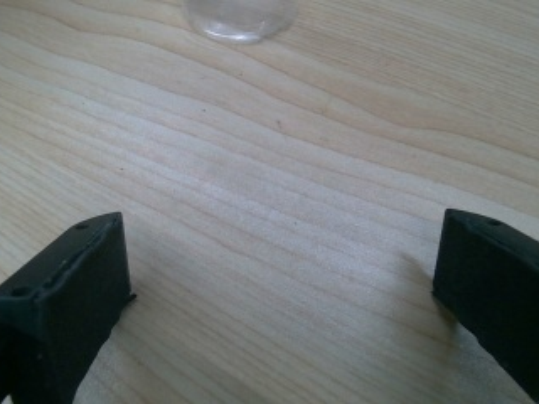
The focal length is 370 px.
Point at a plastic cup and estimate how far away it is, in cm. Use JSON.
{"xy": [236, 21], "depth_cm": 14.9}
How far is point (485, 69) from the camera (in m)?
0.140
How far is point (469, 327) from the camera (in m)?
0.076
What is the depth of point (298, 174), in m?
0.117
